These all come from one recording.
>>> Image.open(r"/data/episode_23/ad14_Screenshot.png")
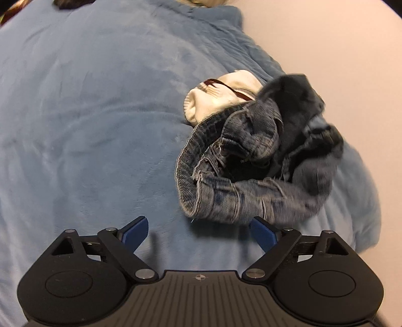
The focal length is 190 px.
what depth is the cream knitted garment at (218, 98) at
25.8cm
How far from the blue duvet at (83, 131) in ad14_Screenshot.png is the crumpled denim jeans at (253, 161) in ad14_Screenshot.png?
21.3cm
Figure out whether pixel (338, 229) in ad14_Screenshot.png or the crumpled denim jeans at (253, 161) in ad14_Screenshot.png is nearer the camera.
the crumpled denim jeans at (253, 161) in ad14_Screenshot.png
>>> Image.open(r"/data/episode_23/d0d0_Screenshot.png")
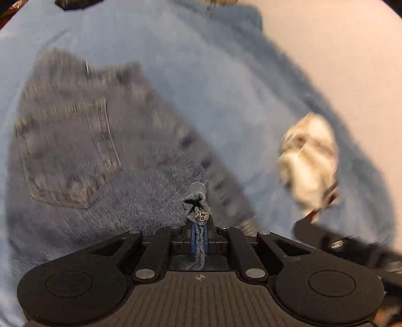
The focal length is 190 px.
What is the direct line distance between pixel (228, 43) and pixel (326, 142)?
60.4cm
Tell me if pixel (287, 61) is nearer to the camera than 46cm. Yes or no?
no
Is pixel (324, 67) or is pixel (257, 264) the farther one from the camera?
pixel (324, 67)
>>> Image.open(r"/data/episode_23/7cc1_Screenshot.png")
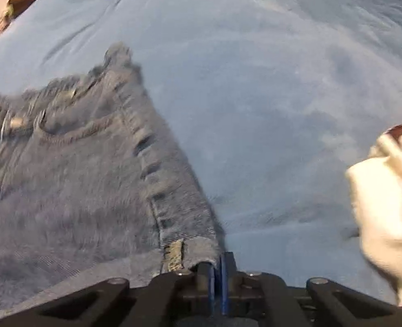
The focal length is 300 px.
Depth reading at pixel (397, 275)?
16.5cm
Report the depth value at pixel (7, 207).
25.3cm
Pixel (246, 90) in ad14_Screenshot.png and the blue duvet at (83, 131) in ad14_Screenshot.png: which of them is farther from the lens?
pixel (246, 90) in ad14_Screenshot.png
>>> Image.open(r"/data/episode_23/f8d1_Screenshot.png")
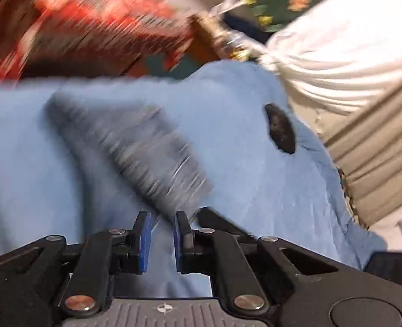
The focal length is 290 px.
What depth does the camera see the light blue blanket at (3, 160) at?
18.8cm
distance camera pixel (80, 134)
24.1cm
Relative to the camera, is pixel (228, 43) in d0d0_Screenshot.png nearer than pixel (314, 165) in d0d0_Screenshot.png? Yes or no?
no
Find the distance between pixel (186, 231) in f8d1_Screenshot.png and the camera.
10.9cm
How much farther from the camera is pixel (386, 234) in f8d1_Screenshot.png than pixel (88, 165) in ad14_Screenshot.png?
156.5cm
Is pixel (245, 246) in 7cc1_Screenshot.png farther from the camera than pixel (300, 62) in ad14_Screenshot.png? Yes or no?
no
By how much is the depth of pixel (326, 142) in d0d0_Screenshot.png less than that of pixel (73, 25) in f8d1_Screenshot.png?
30.9cm
